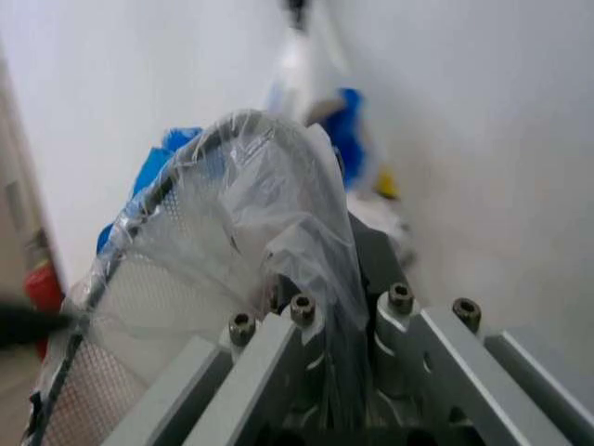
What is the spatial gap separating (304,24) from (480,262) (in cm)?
31.6

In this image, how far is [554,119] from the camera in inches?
12.69

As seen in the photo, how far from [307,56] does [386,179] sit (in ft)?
0.49

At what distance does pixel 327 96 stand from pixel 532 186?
24.5 centimetres

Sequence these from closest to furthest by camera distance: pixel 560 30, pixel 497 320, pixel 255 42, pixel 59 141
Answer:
pixel 560 30 < pixel 497 320 < pixel 255 42 < pixel 59 141

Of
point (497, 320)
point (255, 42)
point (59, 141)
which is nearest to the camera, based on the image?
point (497, 320)

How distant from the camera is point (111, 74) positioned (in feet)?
1.94

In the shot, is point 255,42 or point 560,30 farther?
point 255,42

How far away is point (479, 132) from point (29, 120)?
0.96m

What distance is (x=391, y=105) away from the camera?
15.34 inches

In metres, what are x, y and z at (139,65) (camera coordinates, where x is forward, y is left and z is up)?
(0.558, 0.289, 0.224)

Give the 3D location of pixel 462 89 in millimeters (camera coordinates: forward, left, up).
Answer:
(354, -197, 120)

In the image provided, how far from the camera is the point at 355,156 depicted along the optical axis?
1.222ft

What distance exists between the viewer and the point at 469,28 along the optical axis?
0.34 metres

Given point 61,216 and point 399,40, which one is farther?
point 61,216

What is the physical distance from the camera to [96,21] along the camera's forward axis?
0.59 m

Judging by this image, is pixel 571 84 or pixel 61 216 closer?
pixel 571 84

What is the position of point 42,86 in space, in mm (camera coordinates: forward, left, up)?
(695, 587, 243)

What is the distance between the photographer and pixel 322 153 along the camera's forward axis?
138 millimetres

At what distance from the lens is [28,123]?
0.74 metres

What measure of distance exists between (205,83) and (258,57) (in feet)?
0.35

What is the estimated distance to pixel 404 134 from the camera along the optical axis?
38.9cm

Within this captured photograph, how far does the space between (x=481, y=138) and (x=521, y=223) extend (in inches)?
3.42
